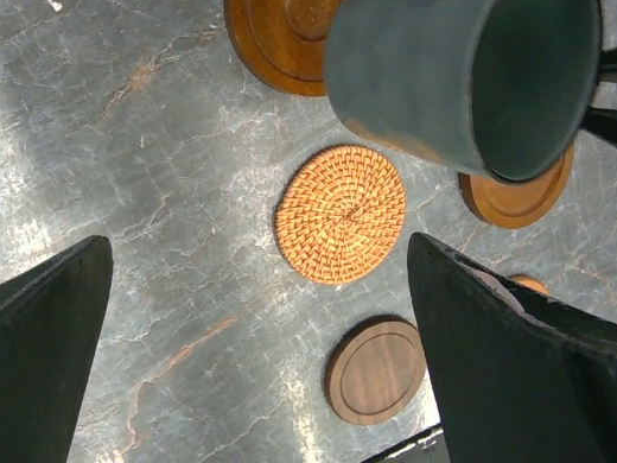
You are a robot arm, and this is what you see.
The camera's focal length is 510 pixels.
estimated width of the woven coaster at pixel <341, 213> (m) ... 0.099
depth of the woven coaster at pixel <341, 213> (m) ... 0.351
